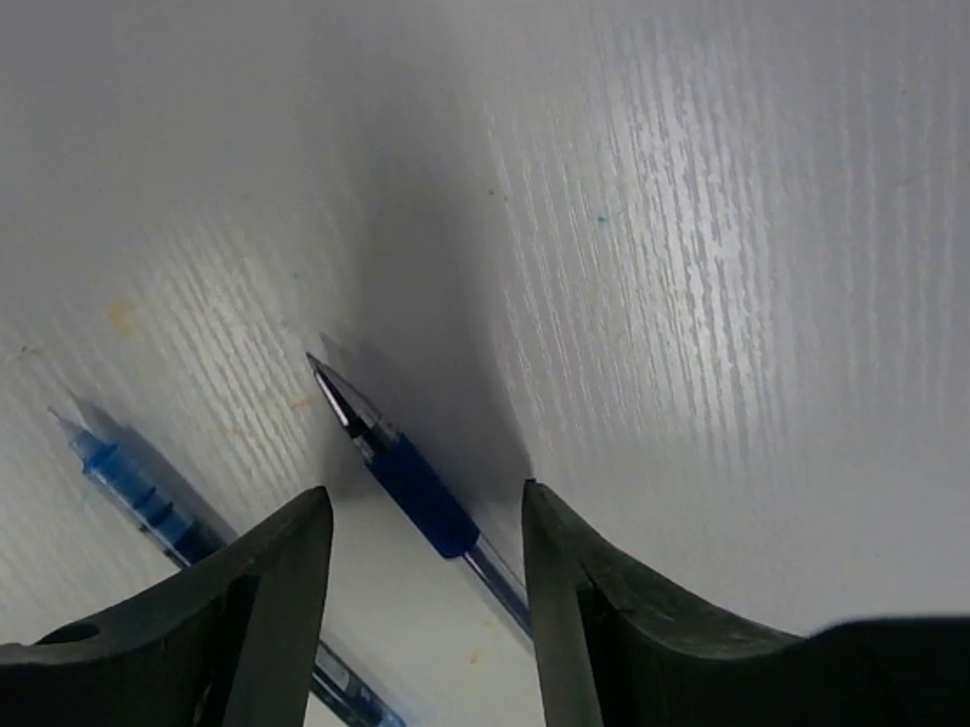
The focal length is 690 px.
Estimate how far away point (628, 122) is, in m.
0.119
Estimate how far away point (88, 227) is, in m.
0.128
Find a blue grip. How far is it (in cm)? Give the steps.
Position in the image: (402, 469)
Edges: (407, 514), (444, 485)
Apparent span = √((444 − 407)² + (514 − 485)²) = 47 px
Real span ≈ 1.0 cm
Distance = focal length × real span / apparent span = 690 × 1.0 / 47 = 14.7 cm
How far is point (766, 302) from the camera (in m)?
0.134
